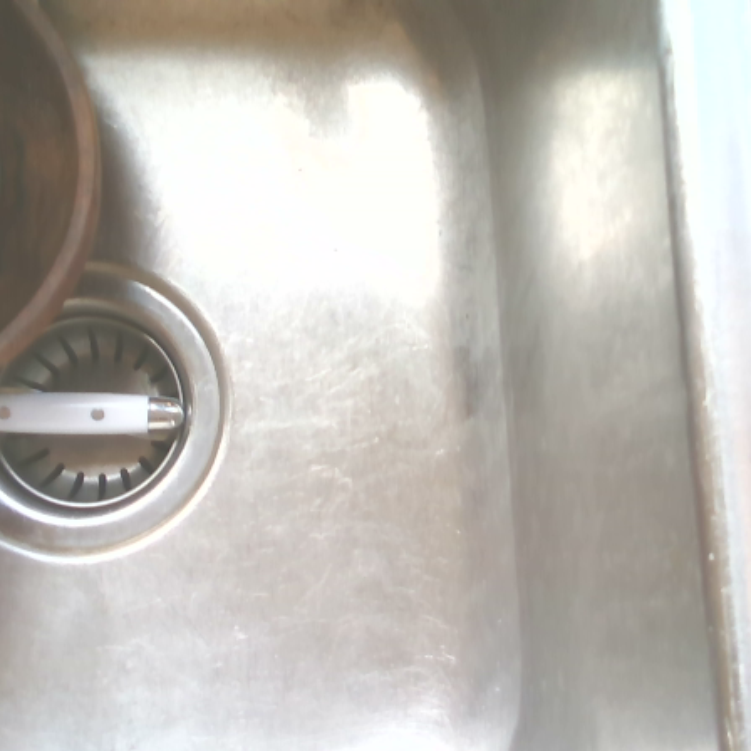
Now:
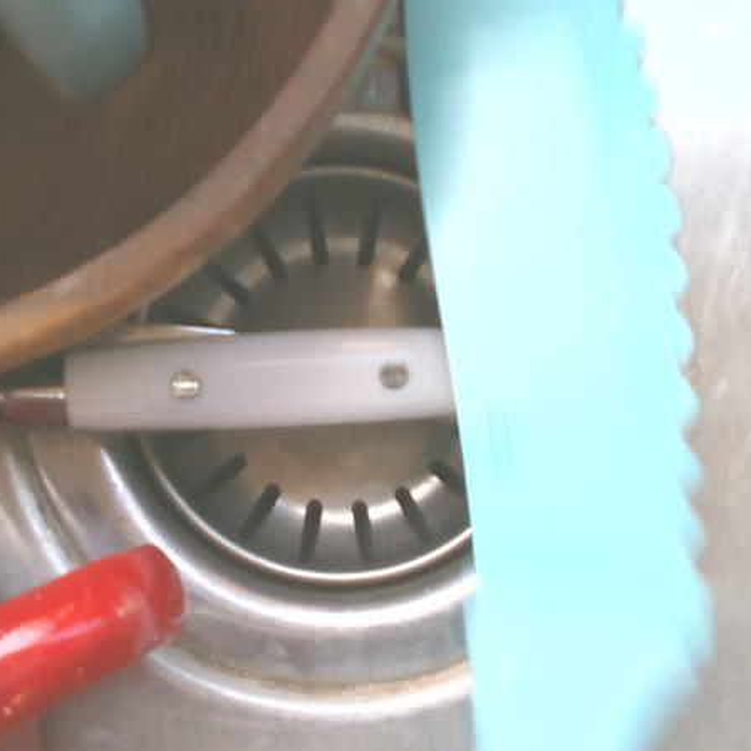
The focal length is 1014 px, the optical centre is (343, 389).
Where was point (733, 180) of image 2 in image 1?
[254, 335]
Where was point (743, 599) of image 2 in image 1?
[242, 522]
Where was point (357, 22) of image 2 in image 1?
[40, 286]
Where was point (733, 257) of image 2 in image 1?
[252, 369]
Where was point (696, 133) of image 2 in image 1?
[240, 313]
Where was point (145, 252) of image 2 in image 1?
out of view
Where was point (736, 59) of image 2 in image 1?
[261, 281]
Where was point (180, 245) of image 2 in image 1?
out of view
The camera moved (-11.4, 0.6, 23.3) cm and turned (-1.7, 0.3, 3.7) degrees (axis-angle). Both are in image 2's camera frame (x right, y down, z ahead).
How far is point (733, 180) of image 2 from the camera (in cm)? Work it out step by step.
Match in image 1: (254, 335)
Lens distortion: small
With the camera's turn undone = (254, 335) rotated by (1.7, -0.3, -3.7) degrees = (244, 311)
Parallax in x = 244 − 733 = -489 px
Pixels from centre = 244 − 343 = -99 px
Depth = (focal length × move right − pixels from centre × move ahead) ÷ parallax = (1014 × (-11.4) − (-99) × 23.3) ÷ (-489) = (-11559.6 − (-2306.7)) ÷ (-489) = -9252.9 ÷ (-489) = 18.9 cm
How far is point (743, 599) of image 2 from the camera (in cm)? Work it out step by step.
Match in image 1: (242, 522)
Lens distortion: small
With the camera's turn undone = (242, 522) rotated by (1.7, -0.3, -3.7) degrees = (245, 498)
Parallax in x = 245 − 743 = -498 px
Pixels from centre = 245 − 343 = -98 px
Depth = (focal length × move right − pixels from centre × move ahead) ÷ parallax = (1014 × (-11.4) − (-98) × 23.3) ÷ (-498) = (-11559.6 − (-2283.4)) ÷ (-498) = -9276.2 ÷ (-498) = 18.6 cm
